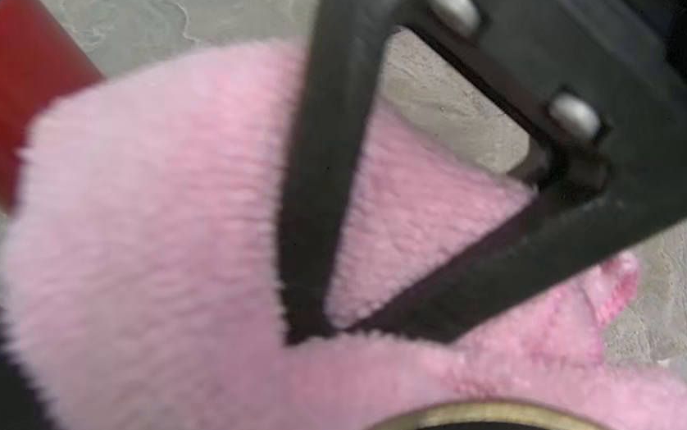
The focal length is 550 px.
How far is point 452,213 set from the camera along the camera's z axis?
0.271 ft

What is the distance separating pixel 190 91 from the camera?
0.083m

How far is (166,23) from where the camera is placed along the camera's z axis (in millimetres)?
530

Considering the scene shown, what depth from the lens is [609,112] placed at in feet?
0.203

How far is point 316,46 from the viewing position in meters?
0.069

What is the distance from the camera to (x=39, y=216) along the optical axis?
0.288ft

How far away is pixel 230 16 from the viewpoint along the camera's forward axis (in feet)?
1.670

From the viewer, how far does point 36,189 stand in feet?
0.292

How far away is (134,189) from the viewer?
0.083 meters
